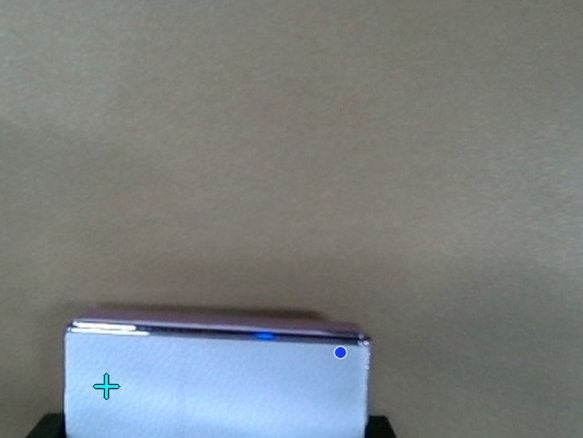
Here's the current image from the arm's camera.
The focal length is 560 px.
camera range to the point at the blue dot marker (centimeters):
13.4
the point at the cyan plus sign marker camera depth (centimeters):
13.4
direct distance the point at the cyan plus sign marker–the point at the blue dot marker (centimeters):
5.8
